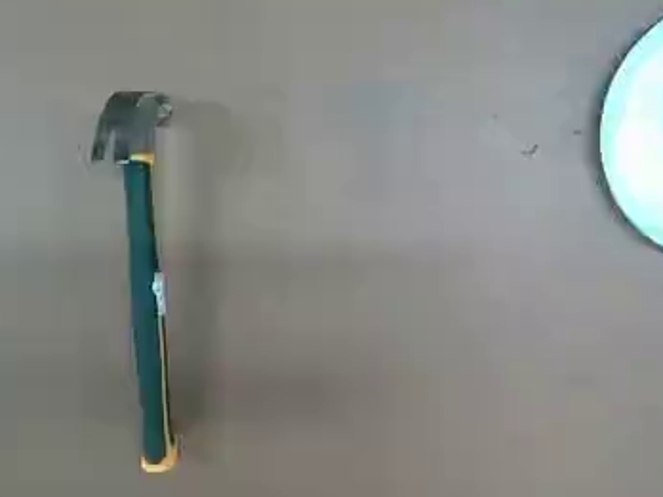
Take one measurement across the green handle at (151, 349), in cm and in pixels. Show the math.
Physical span ≈ 23.5 cm
Endpoints: (138, 158), (160, 472)
Span in the image = sqrt((160 - 138)^2 + (472 - 158)^2) = 315 px
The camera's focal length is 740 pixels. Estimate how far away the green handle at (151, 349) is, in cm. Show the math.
Distance = focal length * physical span / span in the image = 740 * 23.5 / 315 = 55.2 cm
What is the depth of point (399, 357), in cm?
57.7
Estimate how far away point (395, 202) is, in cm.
55.6
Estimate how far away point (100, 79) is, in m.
0.542
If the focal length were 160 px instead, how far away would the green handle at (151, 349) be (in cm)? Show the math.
Distance = focal length * physical span / span in the image = 160 * 23.5 / 315 = 11.9 cm
